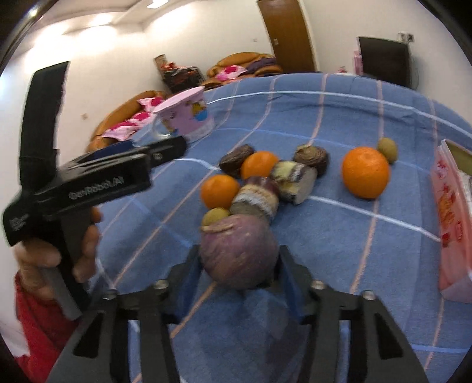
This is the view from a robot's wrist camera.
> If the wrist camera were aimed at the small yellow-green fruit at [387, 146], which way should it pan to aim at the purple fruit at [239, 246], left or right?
left
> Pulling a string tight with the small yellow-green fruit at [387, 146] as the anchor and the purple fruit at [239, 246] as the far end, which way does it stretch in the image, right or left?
left
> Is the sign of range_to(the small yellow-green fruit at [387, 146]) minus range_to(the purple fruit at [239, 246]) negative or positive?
positive
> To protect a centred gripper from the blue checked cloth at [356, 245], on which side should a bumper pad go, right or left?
right
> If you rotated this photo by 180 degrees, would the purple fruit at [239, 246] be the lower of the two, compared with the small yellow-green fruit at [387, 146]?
no
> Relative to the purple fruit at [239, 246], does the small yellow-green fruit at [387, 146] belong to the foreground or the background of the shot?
the background
